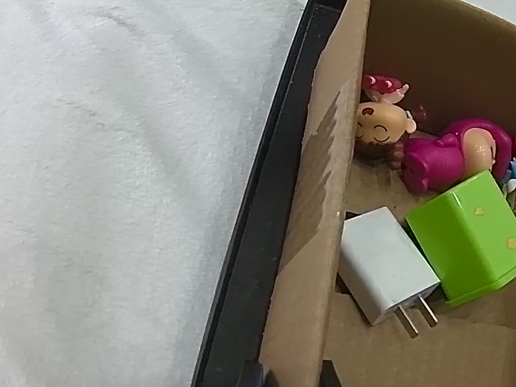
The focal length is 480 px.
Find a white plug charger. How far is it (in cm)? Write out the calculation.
Position in the image: (385, 273)
Endpoints: (352, 297), (420, 252)
Span in the image = sqrt((420 - 352)^2 + (297 - 252)^2) = 82 px
Real span: about 3.6 cm
Distance from the camera = focal length * real span / span in the image = 480 * 3.6 / 82 = 21.1 cm
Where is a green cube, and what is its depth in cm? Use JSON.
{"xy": [476, 234], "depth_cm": 19.1}
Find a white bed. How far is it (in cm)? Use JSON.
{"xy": [4, 118], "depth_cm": 22.3}
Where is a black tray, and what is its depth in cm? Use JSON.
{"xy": [230, 292], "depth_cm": 21.3}
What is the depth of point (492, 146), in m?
0.23
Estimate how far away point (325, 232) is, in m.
0.14
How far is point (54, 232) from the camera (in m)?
0.21
